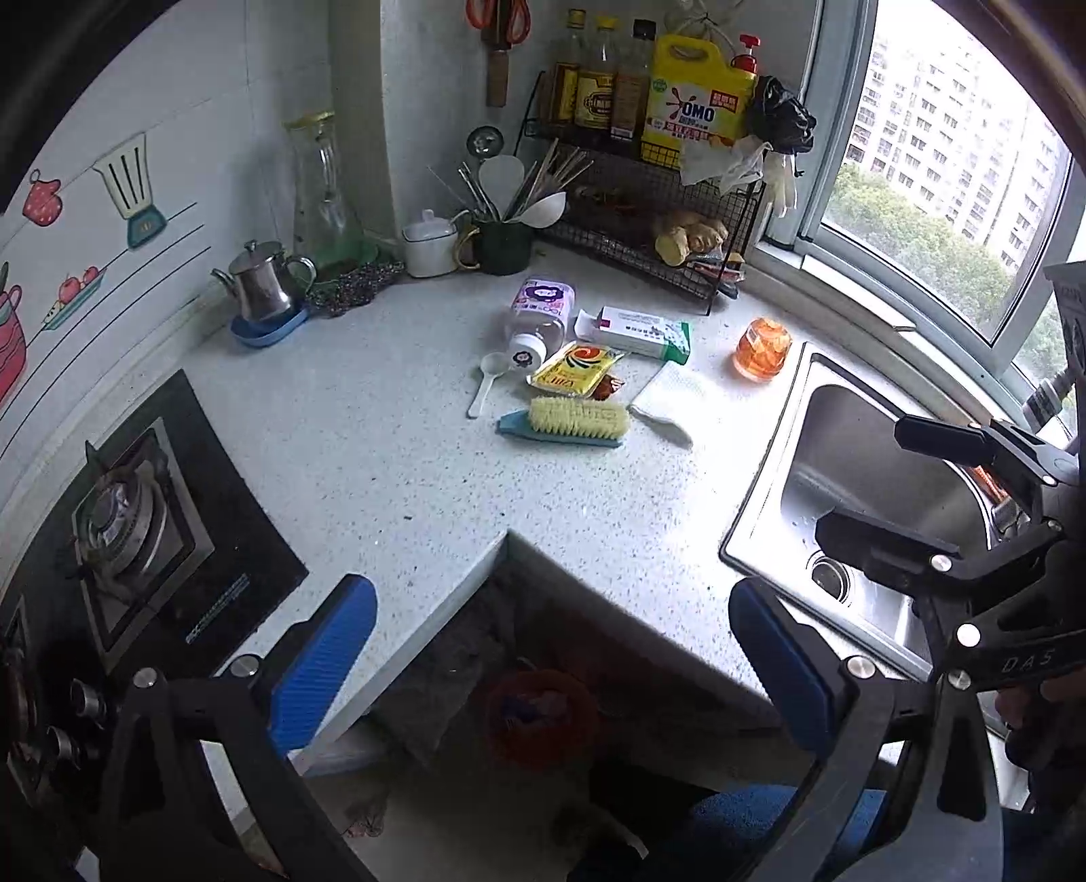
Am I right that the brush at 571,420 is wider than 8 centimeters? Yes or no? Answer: no
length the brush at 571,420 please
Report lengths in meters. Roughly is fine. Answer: 0.11 meters
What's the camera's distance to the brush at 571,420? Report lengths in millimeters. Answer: 363 millimeters
